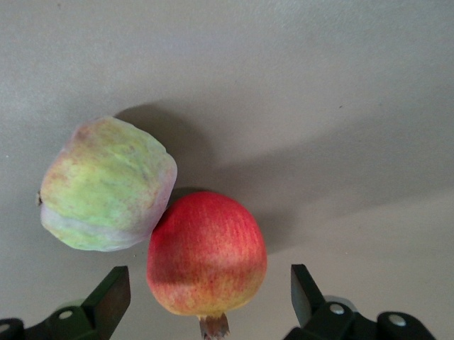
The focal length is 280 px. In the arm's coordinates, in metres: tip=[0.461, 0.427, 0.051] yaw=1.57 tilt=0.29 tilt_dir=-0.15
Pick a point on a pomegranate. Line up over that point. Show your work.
Pomegranate: pixel (206, 251)
Where the gripper would land: (210, 270)
Gap right in the image ≈ -0.001 m
Gap up in the image ≈ 0.021 m
Image right, in the arm's axes = (cos(yaw), sin(yaw)) = (cos(1.57), sin(1.57)) = (0.001, 1.000)
Image up, in the arm's axes = (-sin(yaw), cos(yaw)) = (-1.000, 0.001)
Move = gap right · image right + gap up · image up = -0.001 · (0.001, 1.000) + 0.021 · (-1.000, 0.001) = (-0.021, -0.001) m
Target = tip + move = (0.461, 0.427) + (-0.021, -0.001) = (0.440, 0.426) m
Length of the move = √((-0.021)² + (-0.001)²) = 0.021 m
Lined up to begin with (within 0.02 m)? 0.021 ≥ 0.02, so no
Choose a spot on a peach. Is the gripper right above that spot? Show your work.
Peach: pixel (107, 184)
Where the gripper would land: (210, 270)
Gap right in the image ≈ -0.049 m
Gap up in the image ≈ 0.060 m
Image right, in the arm's axes = (cos(yaw), sin(yaw)) = (cos(1.57), sin(1.57)) = (0.001, 1.000)
Image up, in the arm's axes = (-sin(yaw), cos(yaw)) = (-1.000, 0.001)
Move = gap right · image right + gap up · image up = -0.049 · (0.001, 1.000) + 0.060 · (-1.000, 0.001) = (-0.060, -0.049) m
Target = tip + move = (0.461, 0.427) + (-0.060, -0.049) = (0.401, 0.378) m
Length of the move = √((-0.060)² + (-0.049)²) = 0.077 m
Lined up (within 0.02 m)? 0.077 ≥ 0.02, so no
